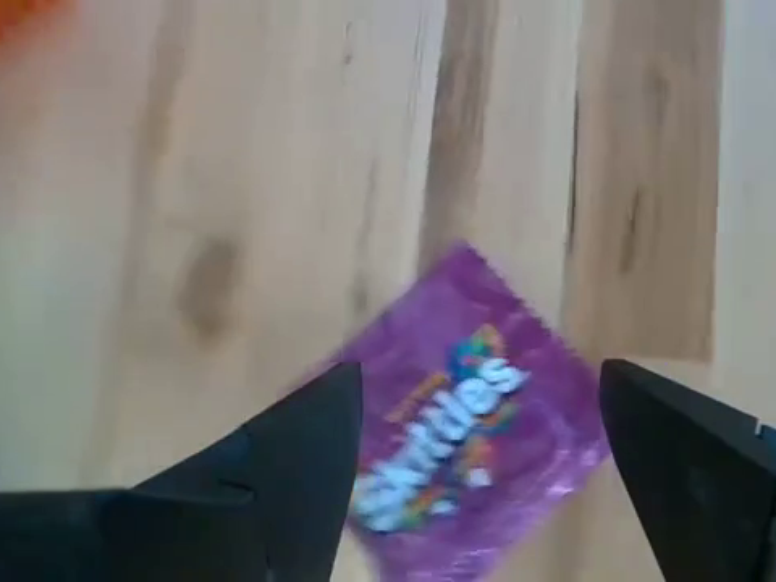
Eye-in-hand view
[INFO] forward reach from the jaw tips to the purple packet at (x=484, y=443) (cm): 2.4
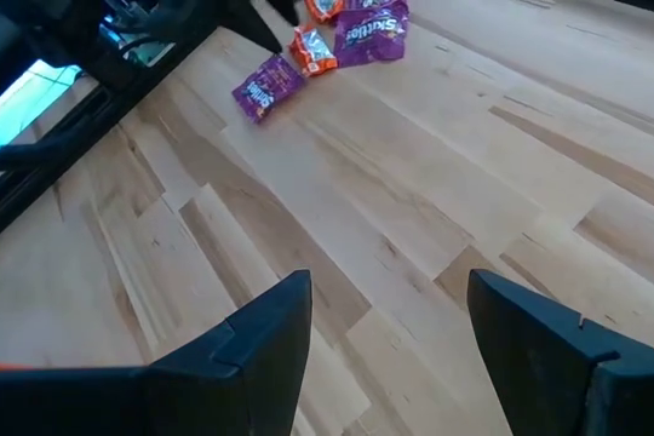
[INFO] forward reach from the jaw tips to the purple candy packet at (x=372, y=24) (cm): 35.2
